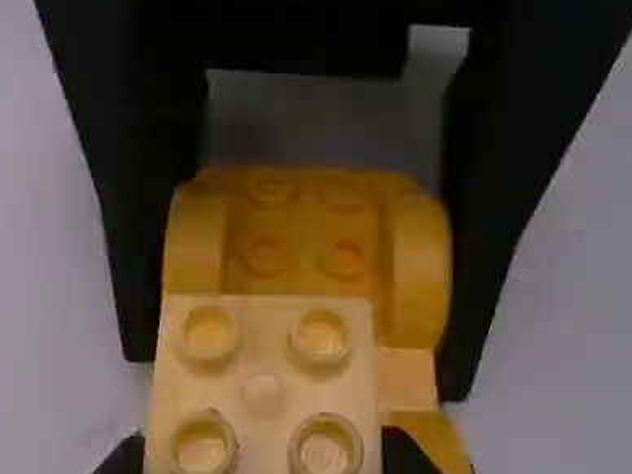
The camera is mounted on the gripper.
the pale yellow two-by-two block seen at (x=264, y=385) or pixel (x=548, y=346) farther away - pixel (x=548, y=346)
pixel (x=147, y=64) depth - 11 cm
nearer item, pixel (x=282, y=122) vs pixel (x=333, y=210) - pixel (x=333, y=210)
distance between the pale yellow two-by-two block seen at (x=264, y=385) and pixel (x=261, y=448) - 1 cm
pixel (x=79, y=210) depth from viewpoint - 16 cm
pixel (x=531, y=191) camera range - 11 cm
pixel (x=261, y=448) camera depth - 8 cm
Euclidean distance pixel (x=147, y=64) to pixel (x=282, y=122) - 7 cm
